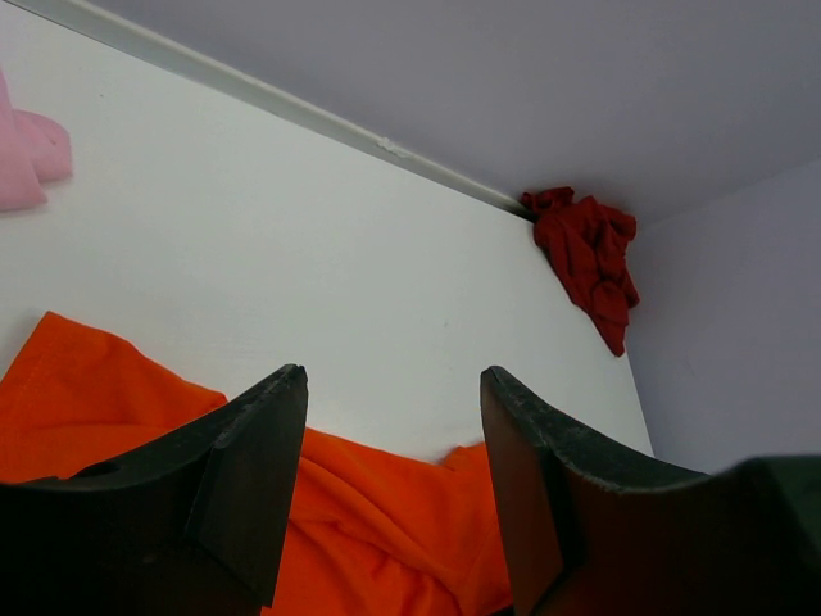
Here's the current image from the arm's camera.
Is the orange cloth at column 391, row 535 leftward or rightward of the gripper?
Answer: The orange cloth at column 391, row 535 lies to the gripper's left.
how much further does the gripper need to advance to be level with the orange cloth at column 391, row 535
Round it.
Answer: Only counting the approach direction, the orange cloth at column 391, row 535 is forward of the fingertip plane by 4 centimeters.
